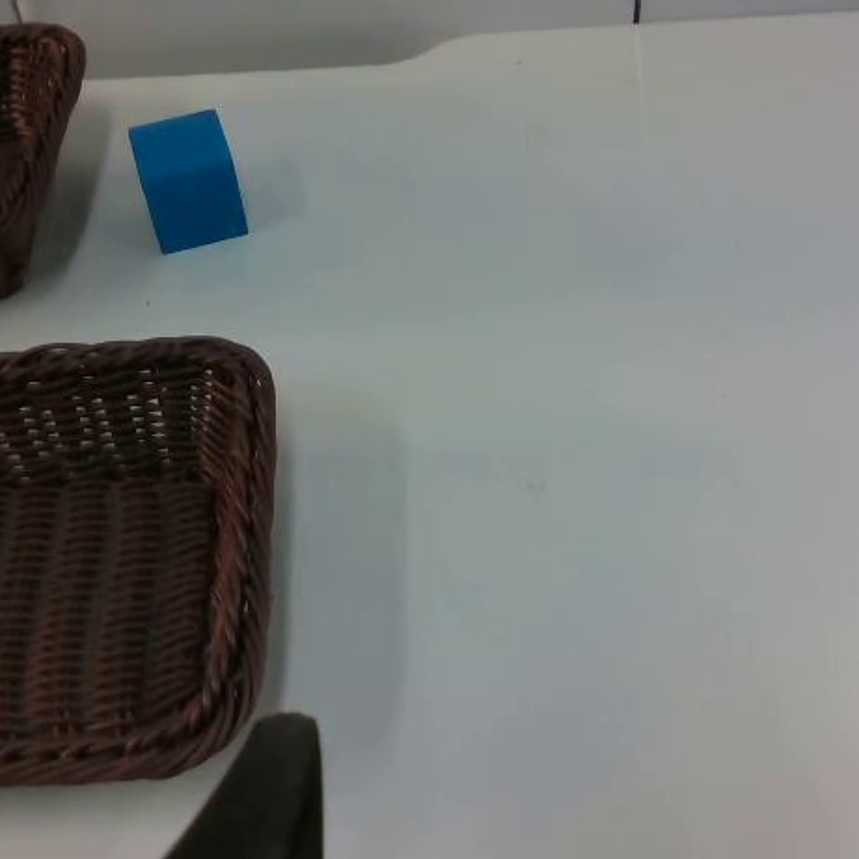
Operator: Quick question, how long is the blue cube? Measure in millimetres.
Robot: That's around 66 millimeters.
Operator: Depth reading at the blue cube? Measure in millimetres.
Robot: 588 millimeters from the camera.
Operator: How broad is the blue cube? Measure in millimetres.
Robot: Best guess: 47 millimeters.
